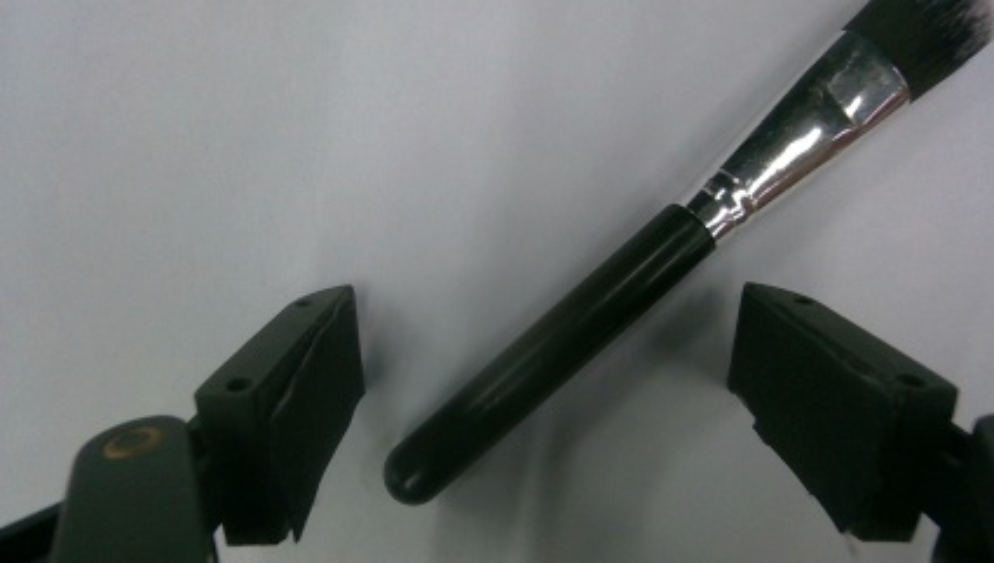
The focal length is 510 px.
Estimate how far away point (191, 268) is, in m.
0.100
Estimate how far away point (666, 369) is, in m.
0.103
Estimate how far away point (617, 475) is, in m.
0.104
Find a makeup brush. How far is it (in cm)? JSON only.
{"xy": [908, 41], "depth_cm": 9.1}
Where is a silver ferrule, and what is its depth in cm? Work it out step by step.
Pixel: (849, 90)
Edge pixels: (710, 234), (884, 59)
Size in pixels = sqrt((884 - 710)^2 + (234 - 59)^2) = 247 px
Real size: about 4.4 cm
Distance = focal length * real size / size in pixels = 510 * 4.4 / 247 = 9.1 cm
